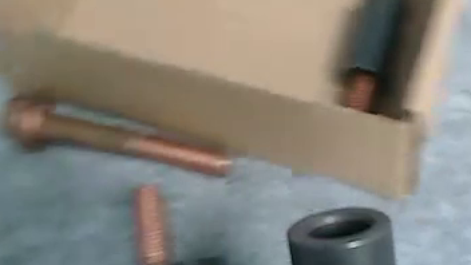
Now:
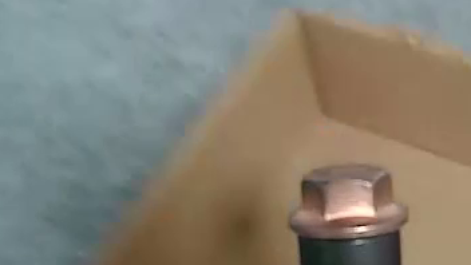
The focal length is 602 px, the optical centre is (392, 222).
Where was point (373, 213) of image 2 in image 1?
moved
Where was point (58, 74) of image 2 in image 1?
out of view
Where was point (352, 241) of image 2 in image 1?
moved
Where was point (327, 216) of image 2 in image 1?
moved
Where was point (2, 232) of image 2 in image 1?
out of view
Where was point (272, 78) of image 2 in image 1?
out of view
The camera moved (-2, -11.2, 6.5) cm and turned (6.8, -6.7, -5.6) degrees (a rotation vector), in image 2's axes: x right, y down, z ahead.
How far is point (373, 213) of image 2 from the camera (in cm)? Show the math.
Same point in image 1: it moved, so can't triangulate
Depth ~ 10.4 cm
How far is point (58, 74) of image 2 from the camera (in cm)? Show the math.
Same point in image 1: out of view, so can't triangulate
Depth ~ 25.8 cm
